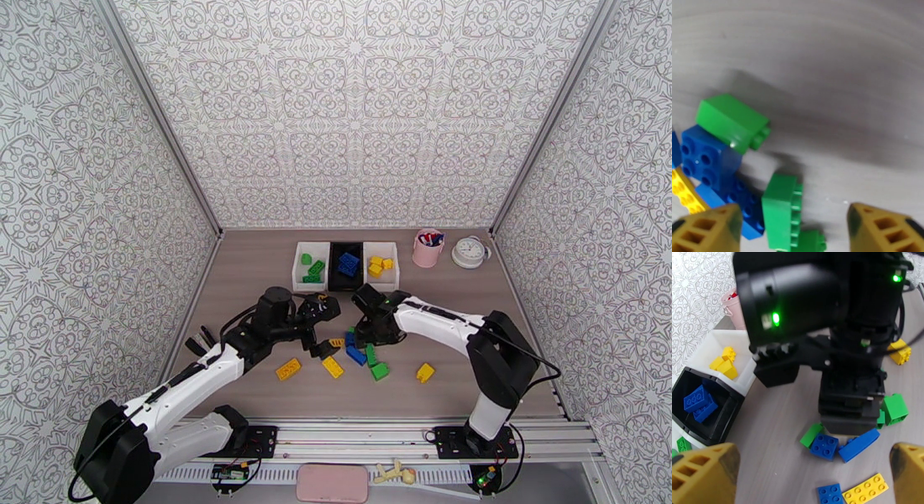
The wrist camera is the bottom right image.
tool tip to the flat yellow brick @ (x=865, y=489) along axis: 3.9 cm
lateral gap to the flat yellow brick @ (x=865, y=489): Right: 7.6 cm
